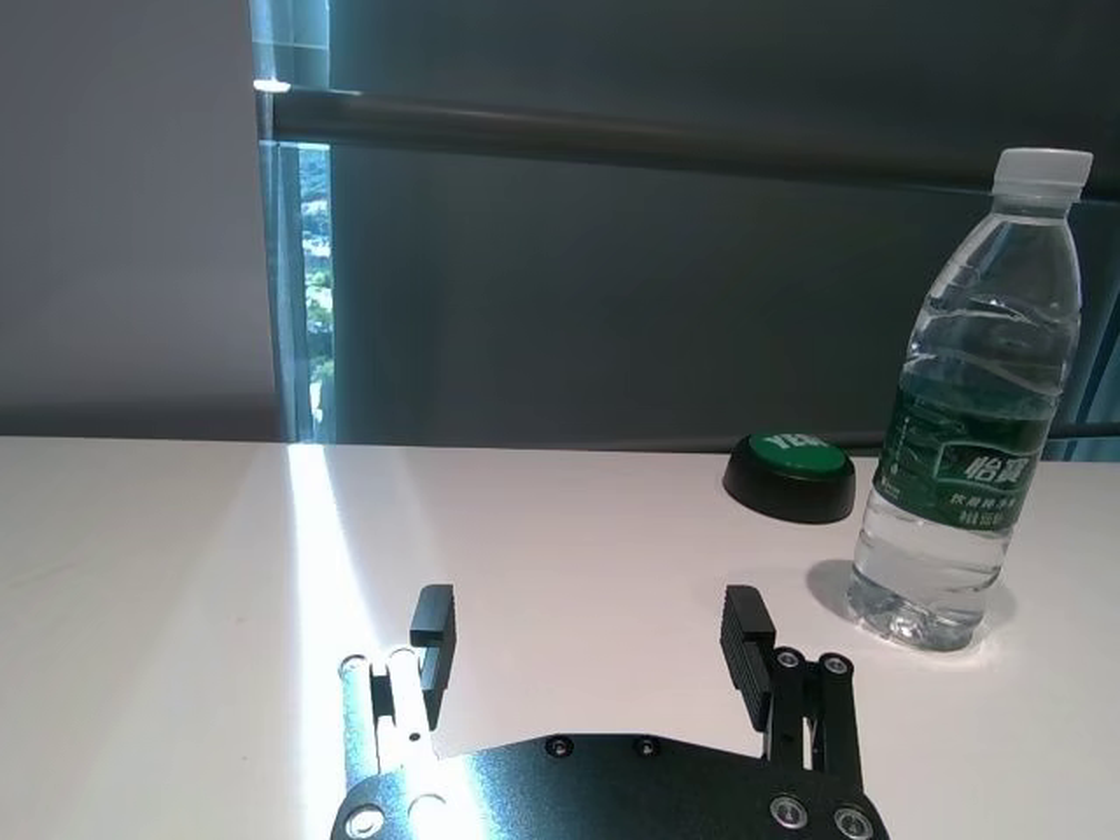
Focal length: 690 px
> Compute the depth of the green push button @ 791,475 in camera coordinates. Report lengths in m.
0.441 m
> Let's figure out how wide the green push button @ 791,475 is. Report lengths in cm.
8.4 cm
